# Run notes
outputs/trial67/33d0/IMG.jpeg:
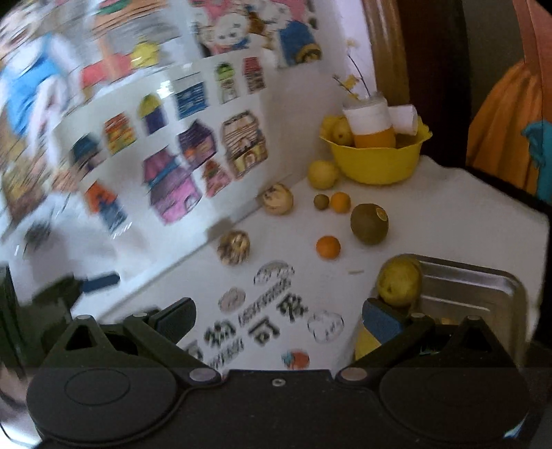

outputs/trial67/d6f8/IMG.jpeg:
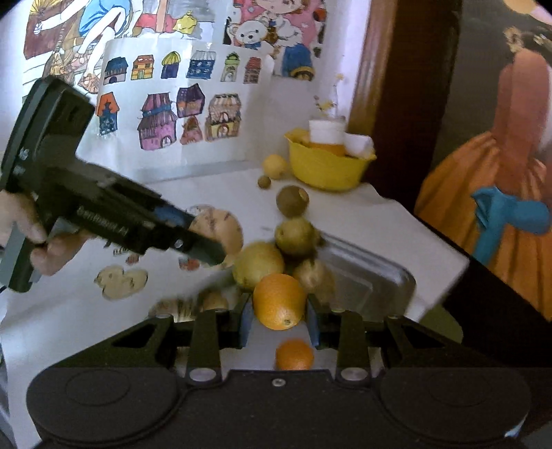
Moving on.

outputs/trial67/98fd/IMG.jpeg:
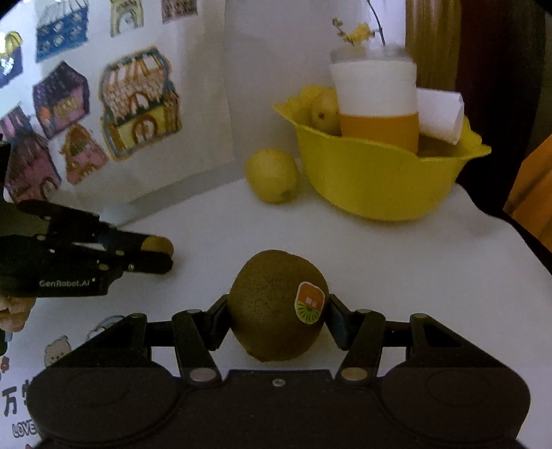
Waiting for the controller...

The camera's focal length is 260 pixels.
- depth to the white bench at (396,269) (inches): 8
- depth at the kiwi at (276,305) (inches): 4
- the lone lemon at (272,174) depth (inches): 10
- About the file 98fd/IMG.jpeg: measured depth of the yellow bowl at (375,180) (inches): 7
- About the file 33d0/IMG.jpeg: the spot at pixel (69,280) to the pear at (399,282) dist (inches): 15
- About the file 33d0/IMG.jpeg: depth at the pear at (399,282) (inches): 10
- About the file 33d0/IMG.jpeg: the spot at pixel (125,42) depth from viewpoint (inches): 8
